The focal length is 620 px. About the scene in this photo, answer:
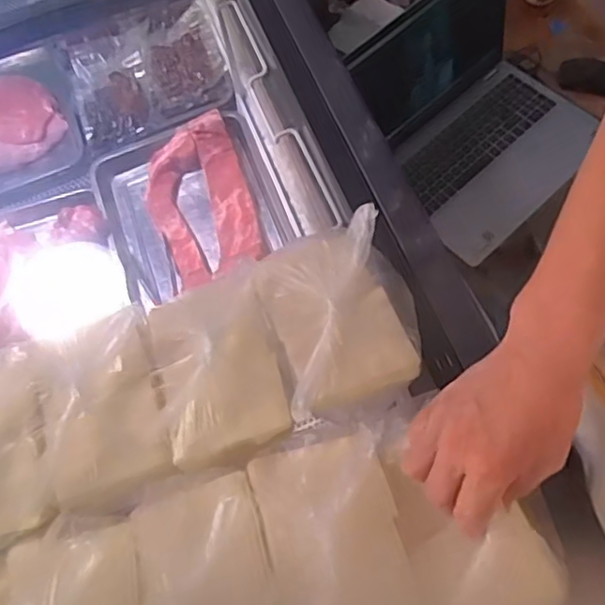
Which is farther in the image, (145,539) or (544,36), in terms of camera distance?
(544,36)

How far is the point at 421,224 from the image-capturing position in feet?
2.149

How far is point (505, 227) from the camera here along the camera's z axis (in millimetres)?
1008

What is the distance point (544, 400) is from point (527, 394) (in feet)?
0.036

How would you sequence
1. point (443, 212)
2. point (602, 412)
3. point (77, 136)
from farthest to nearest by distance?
point (77, 136)
point (443, 212)
point (602, 412)

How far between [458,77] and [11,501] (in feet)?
3.162

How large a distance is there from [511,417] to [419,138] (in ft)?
2.585

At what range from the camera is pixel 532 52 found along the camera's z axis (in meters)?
1.163

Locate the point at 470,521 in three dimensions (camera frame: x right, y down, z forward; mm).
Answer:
(118, 152, 438)

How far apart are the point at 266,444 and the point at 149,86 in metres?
0.832

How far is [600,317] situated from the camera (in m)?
0.404

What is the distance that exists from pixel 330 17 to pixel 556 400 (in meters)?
0.980

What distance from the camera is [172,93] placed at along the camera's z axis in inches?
45.07

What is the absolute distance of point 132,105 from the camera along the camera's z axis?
43.74 inches

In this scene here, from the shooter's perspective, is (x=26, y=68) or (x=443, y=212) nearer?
(x=443, y=212)

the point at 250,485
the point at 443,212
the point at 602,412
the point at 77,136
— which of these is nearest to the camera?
the point at 602,412

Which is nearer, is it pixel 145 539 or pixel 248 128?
pixel 145 539

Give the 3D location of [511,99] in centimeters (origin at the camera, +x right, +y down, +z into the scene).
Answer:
(38.9, -37.7, 111.5)

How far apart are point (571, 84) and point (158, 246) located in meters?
0.806

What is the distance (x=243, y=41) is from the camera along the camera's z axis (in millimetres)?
1034

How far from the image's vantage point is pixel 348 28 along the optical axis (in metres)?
1.202

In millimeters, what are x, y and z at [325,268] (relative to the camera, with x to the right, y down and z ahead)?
(21, -32, 583)

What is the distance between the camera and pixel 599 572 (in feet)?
1.671
